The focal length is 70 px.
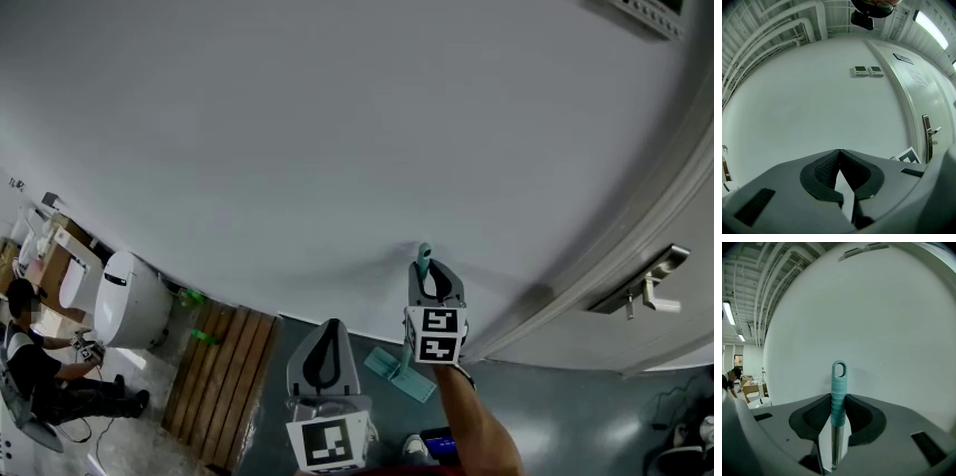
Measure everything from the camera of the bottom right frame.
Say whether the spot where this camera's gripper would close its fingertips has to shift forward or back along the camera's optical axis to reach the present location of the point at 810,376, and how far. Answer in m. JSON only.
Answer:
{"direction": "forward", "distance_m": 0.061}

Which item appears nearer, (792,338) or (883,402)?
(883,402)

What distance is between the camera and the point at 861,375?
104 millimetres

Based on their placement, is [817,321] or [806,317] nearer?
[817,321]

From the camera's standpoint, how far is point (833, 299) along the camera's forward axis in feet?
0.449

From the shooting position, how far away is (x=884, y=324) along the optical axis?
0.087 meters

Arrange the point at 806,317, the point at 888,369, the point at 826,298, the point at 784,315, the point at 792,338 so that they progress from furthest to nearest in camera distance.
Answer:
1. the point at 784,315
2. the point at 792,338
3. the point at 806,317
4. the point at 826,298
5. the point at 888,369

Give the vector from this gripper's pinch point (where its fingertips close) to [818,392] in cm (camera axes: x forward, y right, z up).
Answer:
(4.3, -3.7, -2.5)

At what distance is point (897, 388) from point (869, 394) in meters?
0.042

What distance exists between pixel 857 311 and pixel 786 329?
0.375 metres

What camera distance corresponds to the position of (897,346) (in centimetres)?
7.9

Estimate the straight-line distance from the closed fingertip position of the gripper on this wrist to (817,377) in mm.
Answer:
62

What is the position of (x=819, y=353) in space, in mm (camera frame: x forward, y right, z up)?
(153, -44, 13)

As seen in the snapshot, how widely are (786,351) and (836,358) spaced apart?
27.3 cm

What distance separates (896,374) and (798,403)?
128 millimetres

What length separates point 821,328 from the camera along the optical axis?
0.152 m

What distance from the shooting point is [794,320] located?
0.799 ft

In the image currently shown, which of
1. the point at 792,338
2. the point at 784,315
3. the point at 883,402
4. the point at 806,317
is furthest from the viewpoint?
the point at 784,315

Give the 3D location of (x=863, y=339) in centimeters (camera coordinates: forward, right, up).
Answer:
(10.3, 3.9, 3.1)

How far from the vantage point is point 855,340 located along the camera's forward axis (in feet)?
0.364

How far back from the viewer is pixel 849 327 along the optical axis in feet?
0.382

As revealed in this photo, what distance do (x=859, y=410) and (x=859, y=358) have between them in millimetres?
71

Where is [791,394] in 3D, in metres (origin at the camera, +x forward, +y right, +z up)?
(0.237, -0.202, -0.151)

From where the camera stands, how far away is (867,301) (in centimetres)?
9.8

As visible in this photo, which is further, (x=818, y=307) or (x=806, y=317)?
(x=806, y=317)

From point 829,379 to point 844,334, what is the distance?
0.299 ft

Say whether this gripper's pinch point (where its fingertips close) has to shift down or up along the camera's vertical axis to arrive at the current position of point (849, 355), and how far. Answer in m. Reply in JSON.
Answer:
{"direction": "up", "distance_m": 0.059}
